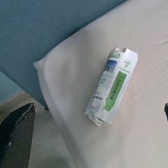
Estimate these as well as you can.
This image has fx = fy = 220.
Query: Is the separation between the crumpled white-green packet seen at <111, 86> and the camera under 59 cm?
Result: yep
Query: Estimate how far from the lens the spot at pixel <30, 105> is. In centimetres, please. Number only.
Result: 10.5
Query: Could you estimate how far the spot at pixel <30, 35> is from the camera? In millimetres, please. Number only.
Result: 381
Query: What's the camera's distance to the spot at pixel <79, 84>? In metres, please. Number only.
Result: 0.378
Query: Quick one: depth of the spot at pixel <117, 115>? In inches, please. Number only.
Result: 13.5
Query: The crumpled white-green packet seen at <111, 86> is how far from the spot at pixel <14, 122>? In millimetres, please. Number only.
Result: 277
